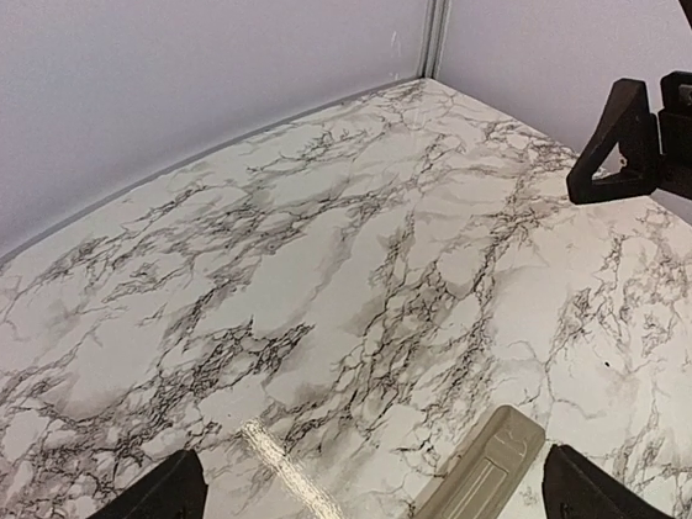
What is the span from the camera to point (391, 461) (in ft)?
0.94

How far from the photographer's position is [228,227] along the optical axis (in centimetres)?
45.9

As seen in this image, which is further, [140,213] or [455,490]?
[140,213]

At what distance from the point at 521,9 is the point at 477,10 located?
0.10 m

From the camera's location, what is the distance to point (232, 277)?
40.8cm

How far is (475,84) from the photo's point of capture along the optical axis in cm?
78.0

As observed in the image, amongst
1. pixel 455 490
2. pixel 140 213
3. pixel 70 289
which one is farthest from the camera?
pixel 140 213

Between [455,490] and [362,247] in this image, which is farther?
[362,247]

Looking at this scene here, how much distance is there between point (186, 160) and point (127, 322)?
27.9cm

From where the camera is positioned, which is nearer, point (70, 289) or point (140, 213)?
point (70, 289)

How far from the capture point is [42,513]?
0.23 meters

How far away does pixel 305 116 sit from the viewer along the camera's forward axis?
0.64m

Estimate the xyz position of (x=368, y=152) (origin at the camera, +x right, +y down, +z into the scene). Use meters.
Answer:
(0.031, -0.152, 0.576)

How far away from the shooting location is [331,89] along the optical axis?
0.70 meters

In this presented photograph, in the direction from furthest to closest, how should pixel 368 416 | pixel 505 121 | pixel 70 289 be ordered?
pixel 505 121 > pixel 70 289 > pixel 368 416

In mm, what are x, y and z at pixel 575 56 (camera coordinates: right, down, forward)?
(392, -355, 586)

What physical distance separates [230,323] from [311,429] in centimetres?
12.6

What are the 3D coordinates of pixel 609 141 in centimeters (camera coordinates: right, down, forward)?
(12.4, -5.7, 16.4)

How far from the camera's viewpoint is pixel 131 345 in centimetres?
34.6

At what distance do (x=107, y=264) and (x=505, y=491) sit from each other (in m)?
0.44

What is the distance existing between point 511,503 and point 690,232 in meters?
0.53

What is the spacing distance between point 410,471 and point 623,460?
192 mm

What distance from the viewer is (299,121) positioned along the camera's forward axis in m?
0.63
